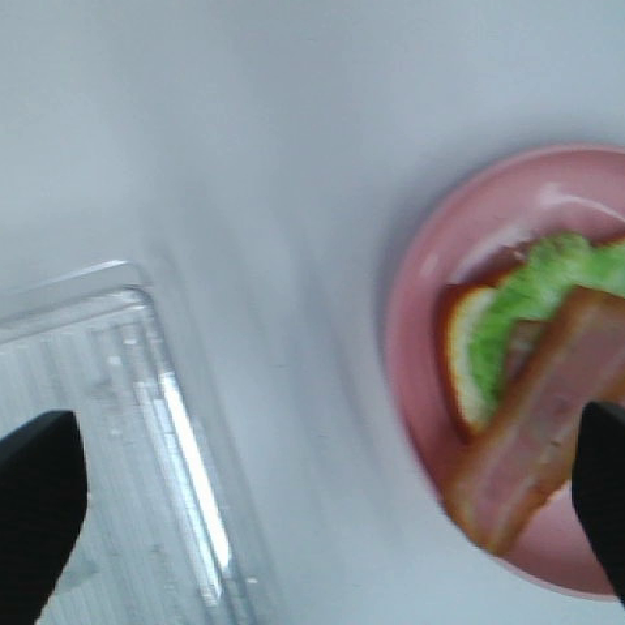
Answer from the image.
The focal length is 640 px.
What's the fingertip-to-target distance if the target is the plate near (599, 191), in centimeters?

25.3 cm

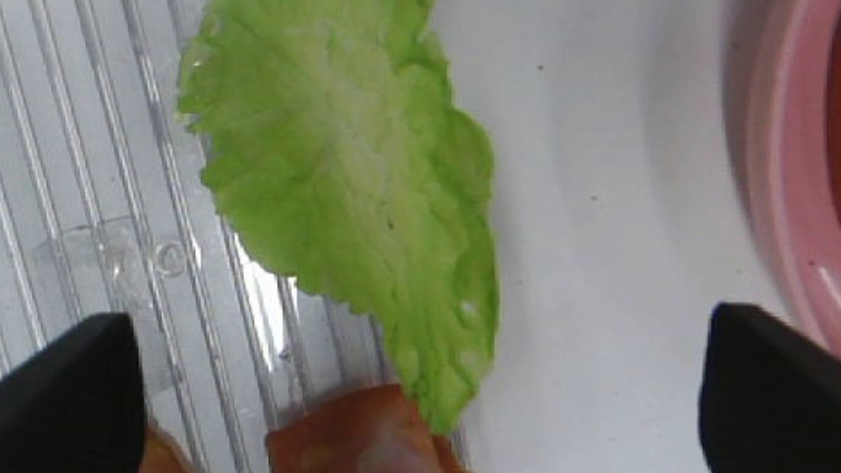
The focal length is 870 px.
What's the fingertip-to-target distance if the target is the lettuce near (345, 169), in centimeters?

9.0 cm

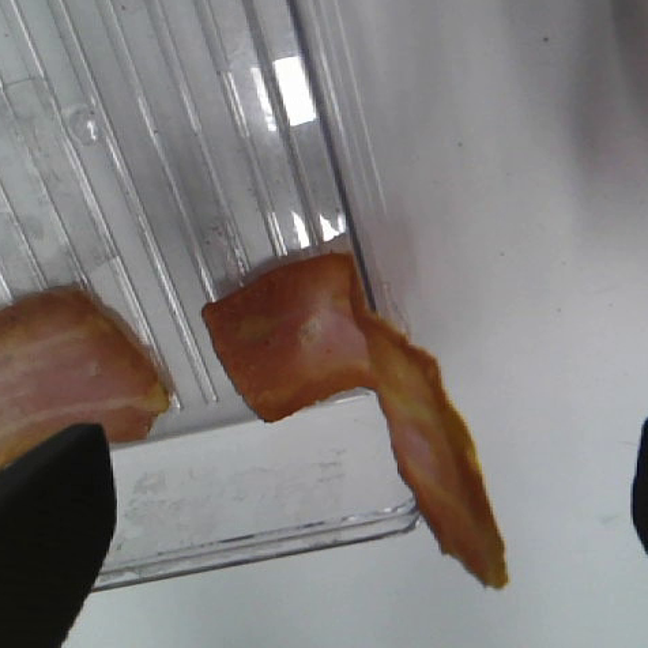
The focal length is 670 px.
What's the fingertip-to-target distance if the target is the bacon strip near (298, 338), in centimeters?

7.1 cm

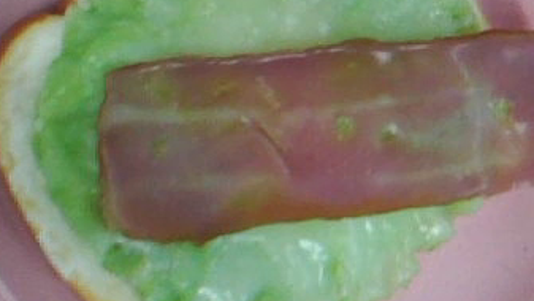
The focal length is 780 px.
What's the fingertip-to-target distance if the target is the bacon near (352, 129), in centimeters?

7.6 cm

